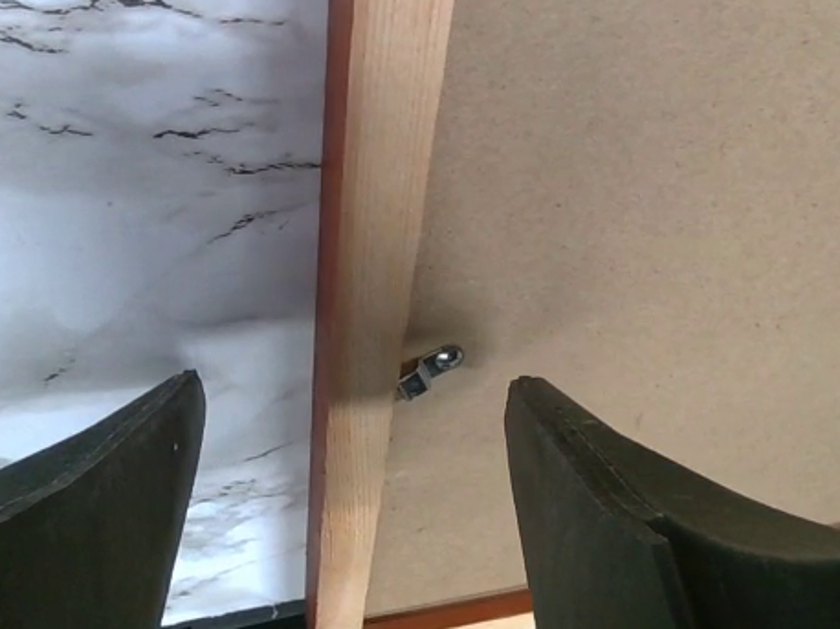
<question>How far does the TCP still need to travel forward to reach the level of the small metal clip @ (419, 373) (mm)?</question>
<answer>7 millimeters.</answer>
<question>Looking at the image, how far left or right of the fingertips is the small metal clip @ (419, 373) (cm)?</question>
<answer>Right: 1.3 centimeters.</answer>
